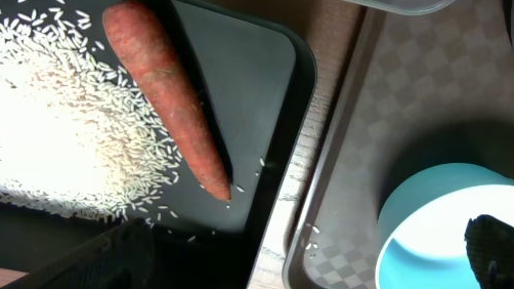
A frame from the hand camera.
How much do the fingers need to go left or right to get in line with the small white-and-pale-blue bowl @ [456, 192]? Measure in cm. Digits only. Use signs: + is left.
-8.1
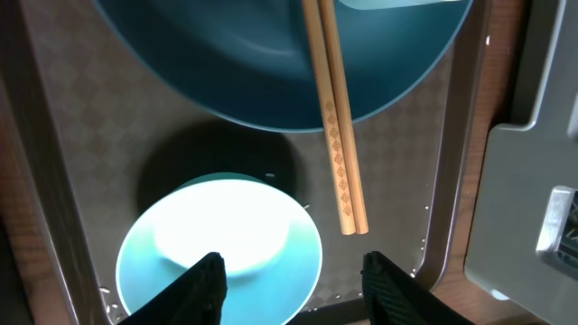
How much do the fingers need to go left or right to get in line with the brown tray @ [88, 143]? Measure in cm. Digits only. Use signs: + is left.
12.3
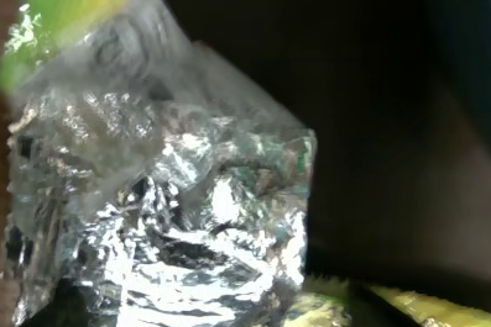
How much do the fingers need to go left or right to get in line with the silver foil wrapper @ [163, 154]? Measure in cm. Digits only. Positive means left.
0.8
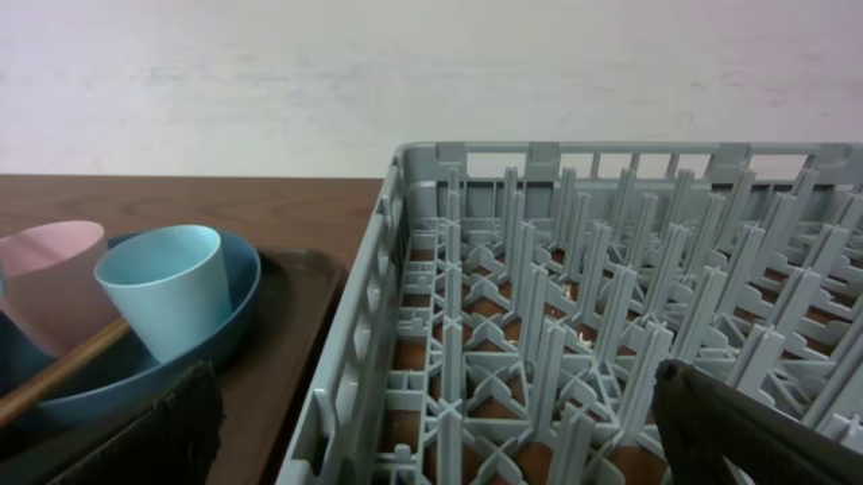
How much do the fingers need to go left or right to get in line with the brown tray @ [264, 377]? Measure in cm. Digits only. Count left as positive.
11.9
